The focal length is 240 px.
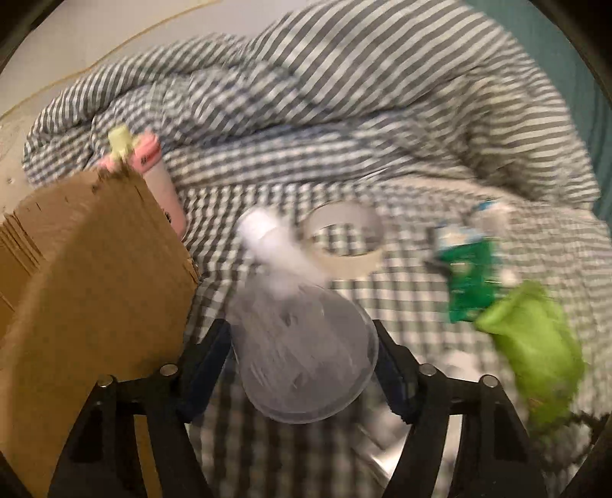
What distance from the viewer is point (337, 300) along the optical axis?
0.351 feet

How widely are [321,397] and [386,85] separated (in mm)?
324

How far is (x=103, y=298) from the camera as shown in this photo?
7.4 cm

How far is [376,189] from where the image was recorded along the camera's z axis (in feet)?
0.943

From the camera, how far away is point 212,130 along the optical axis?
0.861 ft

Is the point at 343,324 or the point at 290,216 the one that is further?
the point at 290,216

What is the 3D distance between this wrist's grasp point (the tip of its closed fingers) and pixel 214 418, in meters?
0.096

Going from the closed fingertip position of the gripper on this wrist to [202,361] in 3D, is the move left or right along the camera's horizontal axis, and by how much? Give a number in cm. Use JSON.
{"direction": "left", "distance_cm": 3.6}

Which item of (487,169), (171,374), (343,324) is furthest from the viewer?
(487,169)

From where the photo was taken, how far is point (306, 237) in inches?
9.11

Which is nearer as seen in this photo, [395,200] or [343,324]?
[343,324]

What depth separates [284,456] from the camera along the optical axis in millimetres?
116

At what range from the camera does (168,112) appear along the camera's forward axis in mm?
244

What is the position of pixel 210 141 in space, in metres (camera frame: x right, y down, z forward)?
(-0.123, -0.170, 0.289)

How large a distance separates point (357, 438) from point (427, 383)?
0.091m

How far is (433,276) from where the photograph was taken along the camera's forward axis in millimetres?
198

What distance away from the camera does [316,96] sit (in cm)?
22.7

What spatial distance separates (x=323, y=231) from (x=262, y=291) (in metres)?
0.154

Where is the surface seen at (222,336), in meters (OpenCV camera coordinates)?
(-0.034, 0.034, 0.099)

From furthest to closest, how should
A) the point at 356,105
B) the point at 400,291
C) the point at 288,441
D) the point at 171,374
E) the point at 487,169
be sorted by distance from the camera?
the point at 487,169 > the point at 356,105 > the point at 400,291 > the point at 288,441 > the point at 171,374

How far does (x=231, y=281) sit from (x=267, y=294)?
0.118 metres

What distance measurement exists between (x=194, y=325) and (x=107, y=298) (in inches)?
4.29

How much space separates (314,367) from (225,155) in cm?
29.4

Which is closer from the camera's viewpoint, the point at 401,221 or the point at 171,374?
the point at 171,374

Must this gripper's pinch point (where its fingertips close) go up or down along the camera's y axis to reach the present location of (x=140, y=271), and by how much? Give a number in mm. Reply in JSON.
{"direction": "up", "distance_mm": 30}

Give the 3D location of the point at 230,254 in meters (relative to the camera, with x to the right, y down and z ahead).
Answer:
(-0.071, -0.008, 0.243)

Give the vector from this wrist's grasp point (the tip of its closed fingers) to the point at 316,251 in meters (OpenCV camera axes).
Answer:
(0.017, -0.043, 0.075)
